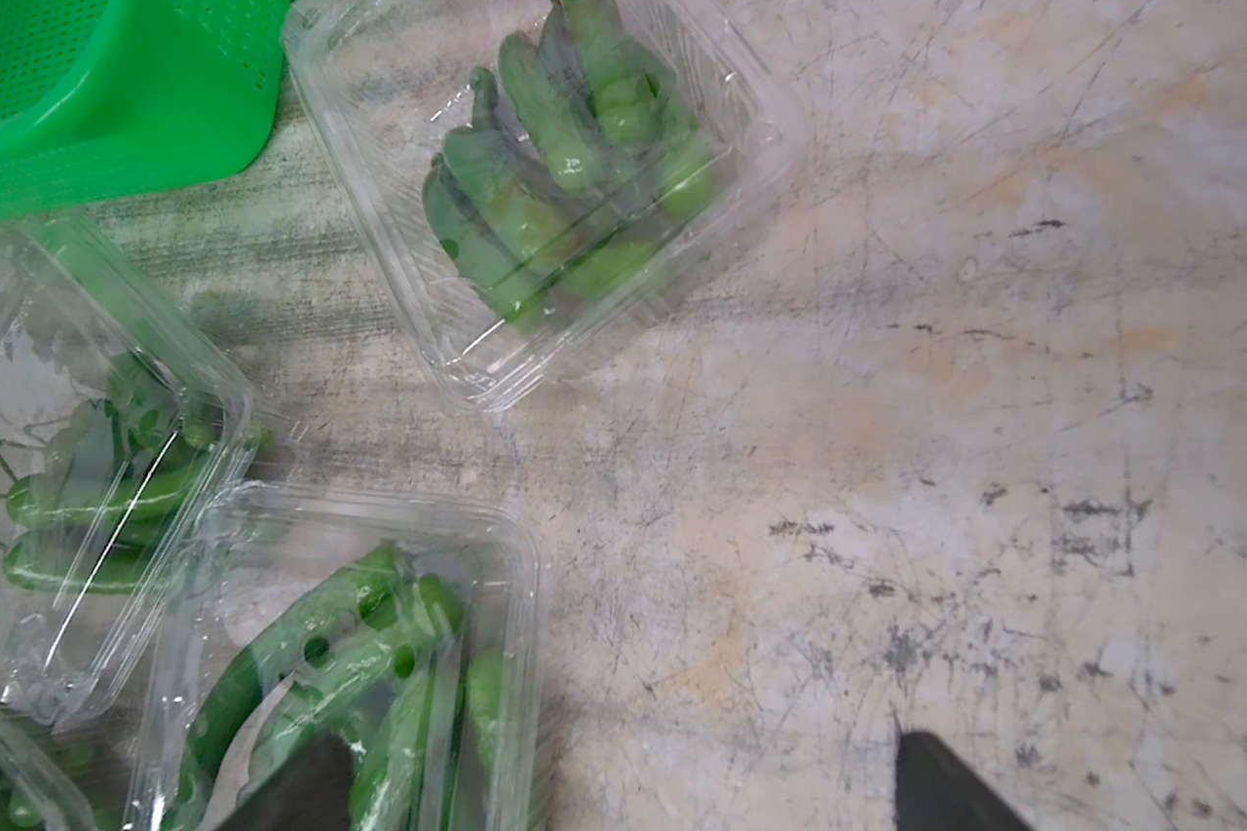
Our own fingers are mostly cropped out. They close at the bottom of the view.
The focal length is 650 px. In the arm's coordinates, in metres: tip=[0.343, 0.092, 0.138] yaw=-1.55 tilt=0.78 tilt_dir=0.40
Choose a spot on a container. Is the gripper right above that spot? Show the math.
Container: pixel (410, 14)
Where the gripper would land: (758, 675)
Gap right in the image ≈ -0.160 m
Gap up in the image ≈ 0.284 m
Image right, in the arm's axes = (cos(yaw), sin(yaw)) = (cos(-1.55), sin(-1.55)) = (0.021, -1.000)
Image up, in the arm's axes = (-sin(yaw), cos(yaw)) = (1.000, 0.021)
Move = gap right × image right + gap up × image up = -0.160 × (0.021, -1.000) + 0.284 × (1.000, 0.021) = (0.281, 0.166) m
Target = tip + move = (0.343, 0.092) + (0.281, 0.166) = (0.624, 0.258) m
Distance to move = √(0.281² + 0.166²) = 0.326 m
Lined up (within 0.02 m)? 0.326 ≥ 0.02, so no
